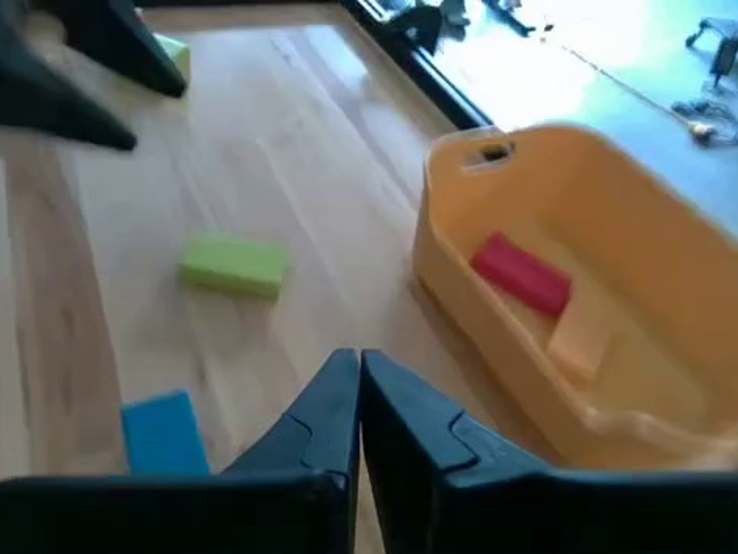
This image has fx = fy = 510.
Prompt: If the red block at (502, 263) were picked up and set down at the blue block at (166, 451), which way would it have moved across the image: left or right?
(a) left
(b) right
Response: (a) left

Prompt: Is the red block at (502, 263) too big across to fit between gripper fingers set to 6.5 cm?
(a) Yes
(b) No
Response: (b) No

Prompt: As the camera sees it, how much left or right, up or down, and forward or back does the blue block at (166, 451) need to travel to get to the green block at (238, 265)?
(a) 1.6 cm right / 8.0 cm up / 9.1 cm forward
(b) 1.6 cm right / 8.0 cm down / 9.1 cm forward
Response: (a) 1.6 cm right / 8.0 cm up / 9.1 cm forward

